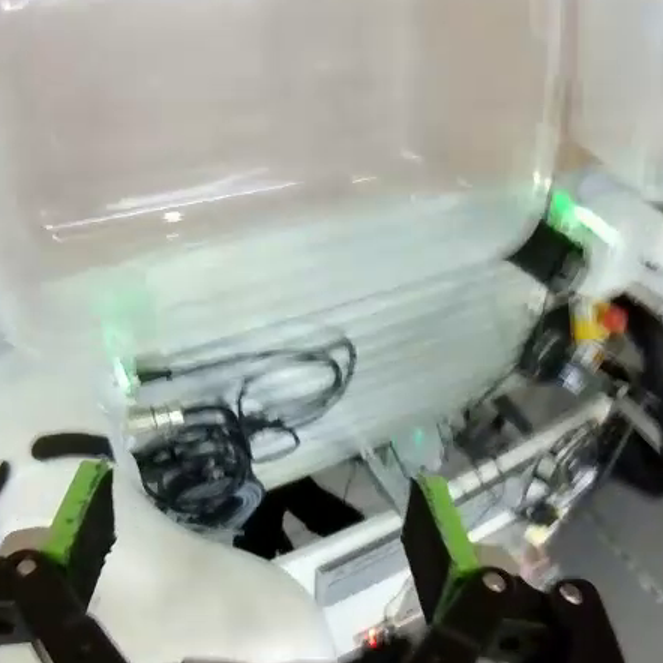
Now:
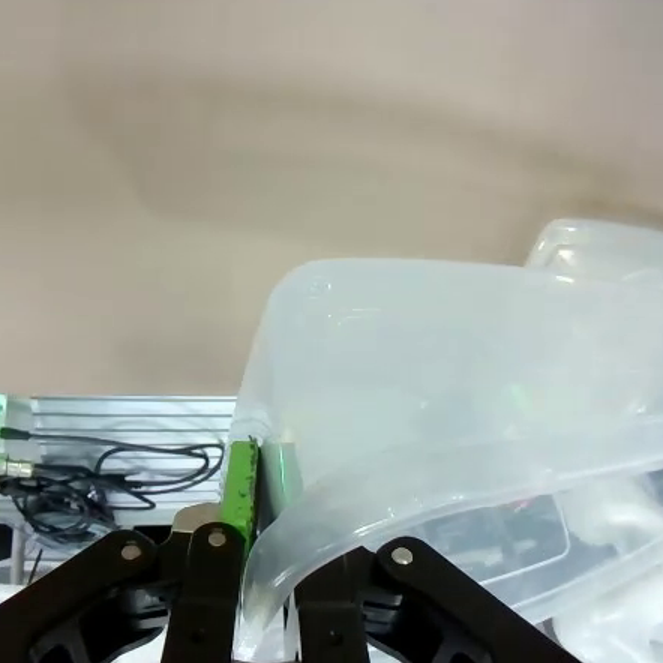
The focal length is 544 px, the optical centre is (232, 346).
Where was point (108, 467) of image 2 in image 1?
[245, 412]
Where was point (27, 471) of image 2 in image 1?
[177, 418]
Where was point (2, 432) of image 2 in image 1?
[139, 379]
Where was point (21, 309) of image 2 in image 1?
[221, 110]
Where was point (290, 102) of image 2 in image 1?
out of view
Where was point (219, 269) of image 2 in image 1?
[393, 42]
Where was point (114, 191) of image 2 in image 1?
out of view
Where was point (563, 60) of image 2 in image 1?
out of view
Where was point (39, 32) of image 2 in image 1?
out of view
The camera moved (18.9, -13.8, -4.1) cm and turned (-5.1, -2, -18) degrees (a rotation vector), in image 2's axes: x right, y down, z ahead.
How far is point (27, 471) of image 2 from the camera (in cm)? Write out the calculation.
In image 1: (177, 418)
Lens distortion: too large to triangulate
Depth by eye ≈ 58.9 cm
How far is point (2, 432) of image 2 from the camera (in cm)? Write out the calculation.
In image 1: (139, 379)
Lens distortion: too large to triangulate
Depth by eye ≈ 57.2 cm
